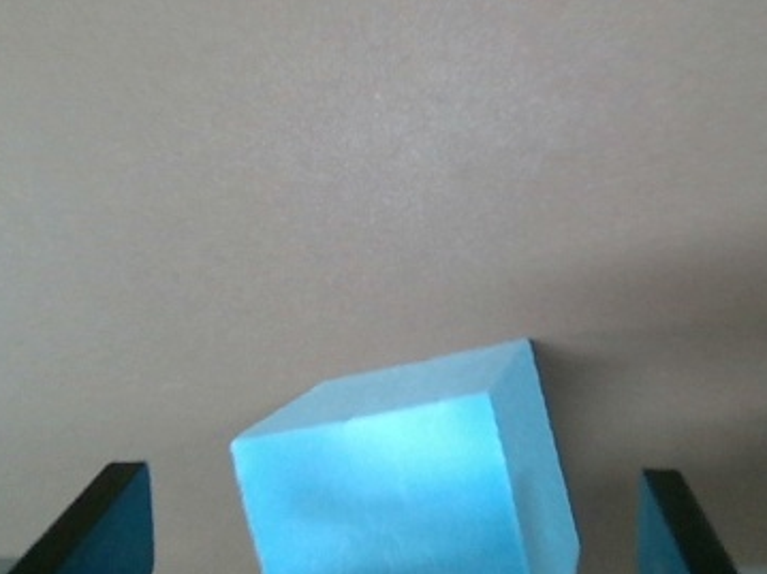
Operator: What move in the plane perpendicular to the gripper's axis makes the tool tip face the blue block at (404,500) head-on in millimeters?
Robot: 1 millimeter right; 0 millimeters down.
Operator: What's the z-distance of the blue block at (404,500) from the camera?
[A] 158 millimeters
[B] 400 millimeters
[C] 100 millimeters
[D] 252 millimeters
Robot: A
